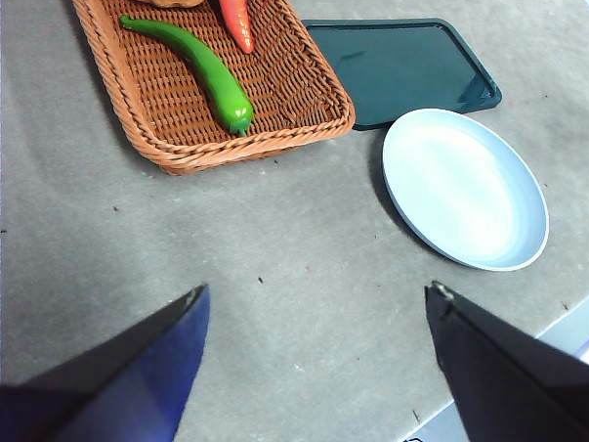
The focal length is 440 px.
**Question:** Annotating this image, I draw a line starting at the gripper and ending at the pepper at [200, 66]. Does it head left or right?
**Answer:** Left

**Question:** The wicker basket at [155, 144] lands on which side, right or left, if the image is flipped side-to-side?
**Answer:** Right

